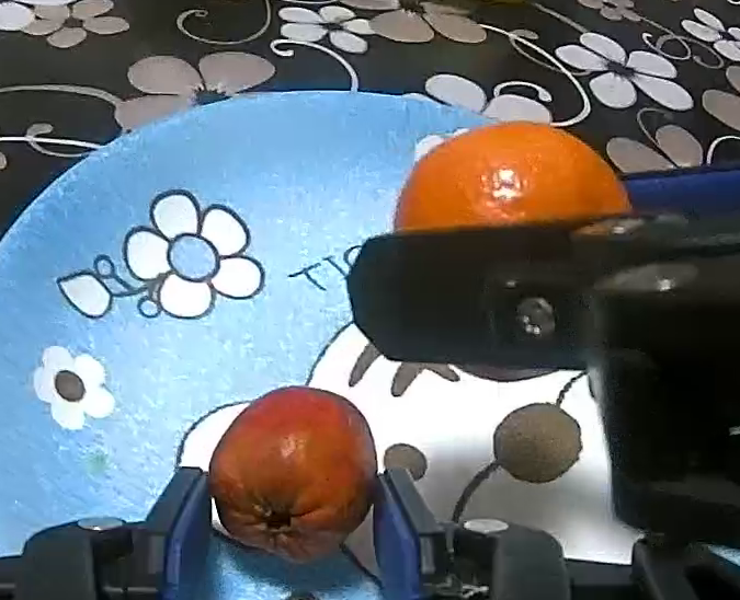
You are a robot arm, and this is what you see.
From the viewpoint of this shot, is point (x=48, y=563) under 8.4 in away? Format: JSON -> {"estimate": true}
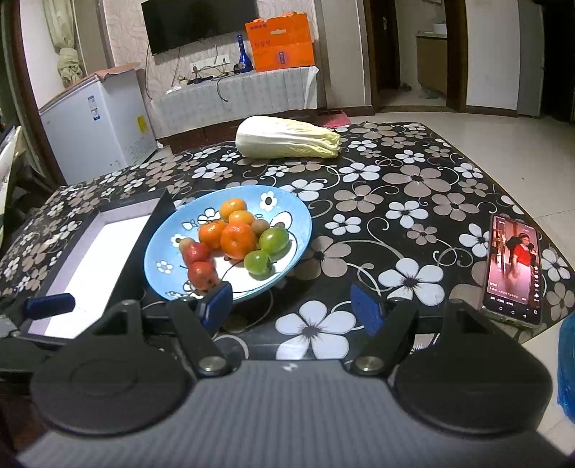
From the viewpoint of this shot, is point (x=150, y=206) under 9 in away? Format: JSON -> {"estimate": false}
